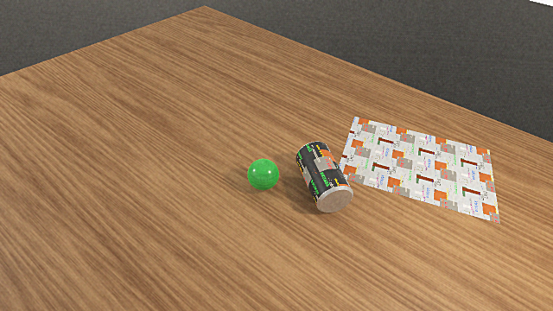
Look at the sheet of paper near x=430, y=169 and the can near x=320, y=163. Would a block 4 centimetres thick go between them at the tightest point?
nope
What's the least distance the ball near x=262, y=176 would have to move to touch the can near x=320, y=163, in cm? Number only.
4
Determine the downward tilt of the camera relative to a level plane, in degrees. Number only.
43
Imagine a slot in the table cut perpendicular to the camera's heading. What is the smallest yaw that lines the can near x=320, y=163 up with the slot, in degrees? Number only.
74
